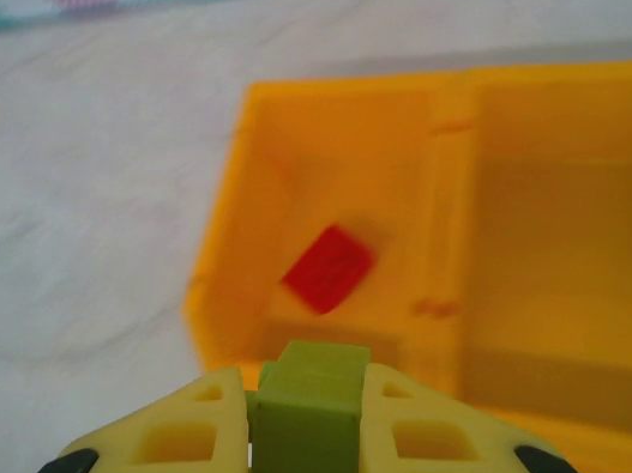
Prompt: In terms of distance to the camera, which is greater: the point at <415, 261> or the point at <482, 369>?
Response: point at <482, 369>

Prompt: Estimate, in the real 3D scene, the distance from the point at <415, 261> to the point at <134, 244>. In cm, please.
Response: 24.0

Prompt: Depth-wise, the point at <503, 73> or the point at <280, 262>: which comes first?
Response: point at <503, 73>

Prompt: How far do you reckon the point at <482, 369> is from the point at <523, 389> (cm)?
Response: 2.1

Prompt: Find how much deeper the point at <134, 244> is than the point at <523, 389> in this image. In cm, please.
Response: 11.7

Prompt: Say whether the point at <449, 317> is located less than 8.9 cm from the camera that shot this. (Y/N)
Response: N

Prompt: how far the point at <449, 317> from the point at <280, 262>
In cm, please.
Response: 13.8

